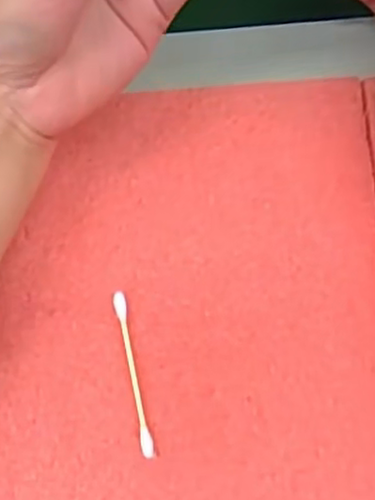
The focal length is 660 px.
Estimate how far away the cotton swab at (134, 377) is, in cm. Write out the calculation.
Edge pixels: (117, 291), (150, 459)
Physical size ≈ 7.6 cm
Size in pixels = √((150 - 117)² + (459 - 291)²) = 171 px
Distance = focal length · physical size / size in pixels = 660 · 7.6 / 171 = 29.3 cm
